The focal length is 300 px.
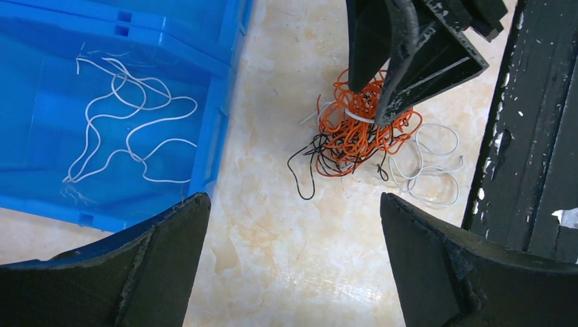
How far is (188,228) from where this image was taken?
12.1 centimetres

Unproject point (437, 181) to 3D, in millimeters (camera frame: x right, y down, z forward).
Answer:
(156, 20, 318)

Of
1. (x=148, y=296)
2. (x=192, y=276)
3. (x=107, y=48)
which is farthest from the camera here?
(x=107, y=48)

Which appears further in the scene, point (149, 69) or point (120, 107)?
point (120, 107)

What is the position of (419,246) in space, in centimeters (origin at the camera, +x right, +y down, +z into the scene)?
(4.4, 2.9, 10.2)

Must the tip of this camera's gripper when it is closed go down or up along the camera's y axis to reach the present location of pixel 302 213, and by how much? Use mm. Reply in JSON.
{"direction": "down", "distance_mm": 35}

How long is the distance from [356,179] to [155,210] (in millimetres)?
201

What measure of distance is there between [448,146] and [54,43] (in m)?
0.40

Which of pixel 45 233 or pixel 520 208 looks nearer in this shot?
pixel 520 208

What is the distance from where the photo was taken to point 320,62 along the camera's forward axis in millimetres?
320

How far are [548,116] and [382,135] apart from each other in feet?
0.64

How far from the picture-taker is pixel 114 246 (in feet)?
0.27

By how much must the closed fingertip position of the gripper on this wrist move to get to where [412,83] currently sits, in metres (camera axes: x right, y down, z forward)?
(0.078, -0.072, 0.045)

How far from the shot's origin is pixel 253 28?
1.056ft

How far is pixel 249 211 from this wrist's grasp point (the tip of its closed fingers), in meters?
0.19

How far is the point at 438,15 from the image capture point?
0.471ft

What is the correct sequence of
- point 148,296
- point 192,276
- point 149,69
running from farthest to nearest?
point 149,69
point 192,276
point 148,296

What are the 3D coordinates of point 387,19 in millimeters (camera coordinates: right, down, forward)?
(65, -100, 202)

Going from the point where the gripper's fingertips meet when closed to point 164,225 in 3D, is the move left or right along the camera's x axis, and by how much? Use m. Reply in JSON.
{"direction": "left", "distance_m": 0.045}

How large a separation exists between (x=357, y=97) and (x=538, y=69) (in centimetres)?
20.8

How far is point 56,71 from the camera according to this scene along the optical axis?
0.33m

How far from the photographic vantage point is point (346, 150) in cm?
27.5

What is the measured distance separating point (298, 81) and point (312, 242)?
6.98 inches

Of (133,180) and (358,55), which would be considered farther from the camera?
(133,180)

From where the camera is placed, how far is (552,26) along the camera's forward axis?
30.8 centimetres

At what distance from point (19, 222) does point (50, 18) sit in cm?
25.0

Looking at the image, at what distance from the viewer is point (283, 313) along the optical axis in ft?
1.07
